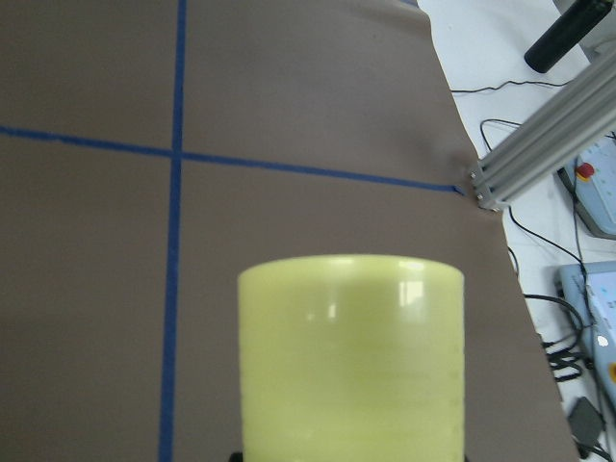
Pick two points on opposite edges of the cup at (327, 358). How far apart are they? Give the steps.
Real size ≈ 5.4 cm
Opposite edges: (240, 358), (464, 358)
Size in pixels = 464 − 240 = 224 px
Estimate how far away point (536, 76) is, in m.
1.05
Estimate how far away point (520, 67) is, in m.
1.04
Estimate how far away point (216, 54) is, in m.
0.53
